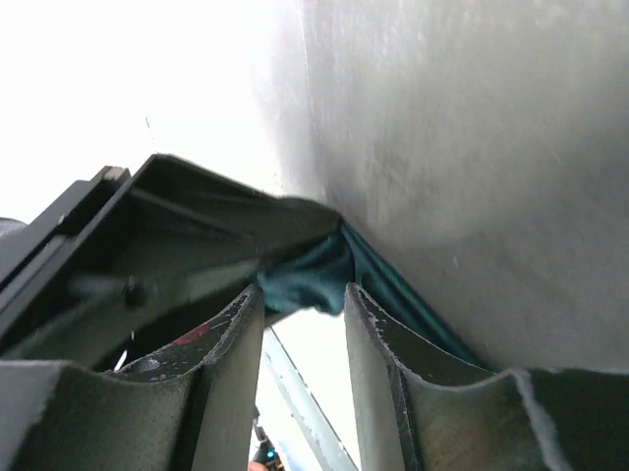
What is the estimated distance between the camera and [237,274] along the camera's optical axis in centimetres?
13.7

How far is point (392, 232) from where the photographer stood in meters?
0.130

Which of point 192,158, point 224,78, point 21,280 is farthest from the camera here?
point 192,158

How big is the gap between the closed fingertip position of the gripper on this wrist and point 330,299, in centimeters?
1.2

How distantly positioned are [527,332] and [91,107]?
814 mm

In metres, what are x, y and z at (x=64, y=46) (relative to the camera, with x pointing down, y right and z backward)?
(-0.320, -0.416, -0.633)

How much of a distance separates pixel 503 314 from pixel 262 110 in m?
0.146

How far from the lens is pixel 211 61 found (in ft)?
0.778

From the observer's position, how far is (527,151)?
0.076 metres

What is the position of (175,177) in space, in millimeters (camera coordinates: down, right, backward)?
(-26, -58, -161)

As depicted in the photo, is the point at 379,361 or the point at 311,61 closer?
the point at 379,361

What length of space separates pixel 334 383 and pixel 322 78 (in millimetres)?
200

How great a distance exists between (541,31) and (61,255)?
13.1 cm

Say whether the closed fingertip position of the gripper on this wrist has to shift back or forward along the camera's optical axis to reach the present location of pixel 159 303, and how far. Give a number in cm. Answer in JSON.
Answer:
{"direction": "back", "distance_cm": 2.4}

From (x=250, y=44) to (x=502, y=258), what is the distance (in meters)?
0.147

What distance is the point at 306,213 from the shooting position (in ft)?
0.511

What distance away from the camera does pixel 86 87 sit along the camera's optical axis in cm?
68.4

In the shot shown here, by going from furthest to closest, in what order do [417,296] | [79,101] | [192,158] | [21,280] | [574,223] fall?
[79,101] > [192,158] > [417,296] > [21,280] > [574,223]

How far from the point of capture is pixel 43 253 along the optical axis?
0.114 meters

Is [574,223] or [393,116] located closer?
[574,223]

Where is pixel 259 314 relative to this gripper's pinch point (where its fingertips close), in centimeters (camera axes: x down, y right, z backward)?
(0.5, -1.4, 2.2)

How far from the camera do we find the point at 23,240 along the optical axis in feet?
0.392

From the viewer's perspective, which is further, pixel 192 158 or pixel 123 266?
pixel 192 158

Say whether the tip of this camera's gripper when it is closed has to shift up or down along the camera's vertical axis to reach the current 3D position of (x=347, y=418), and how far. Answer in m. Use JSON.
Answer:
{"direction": "down", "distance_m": 0.104}

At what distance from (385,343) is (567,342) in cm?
4.0

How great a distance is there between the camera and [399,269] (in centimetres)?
13.4

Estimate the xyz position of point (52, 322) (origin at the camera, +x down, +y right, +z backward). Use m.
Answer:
(0.023, -0.071, -0.104)
